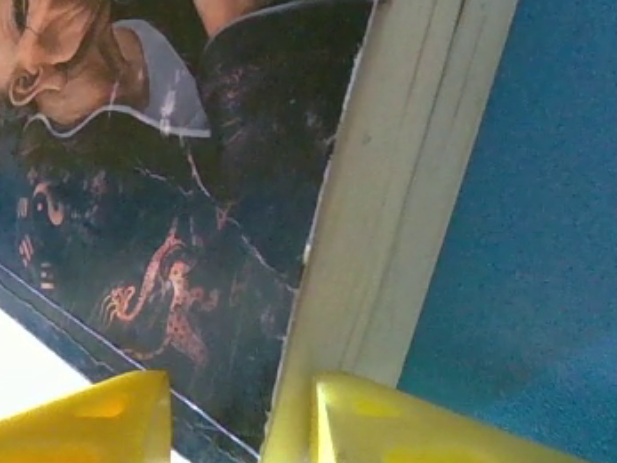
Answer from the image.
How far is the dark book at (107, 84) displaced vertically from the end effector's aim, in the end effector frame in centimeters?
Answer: up: 2.8 cm
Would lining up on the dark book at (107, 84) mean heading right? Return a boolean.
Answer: false
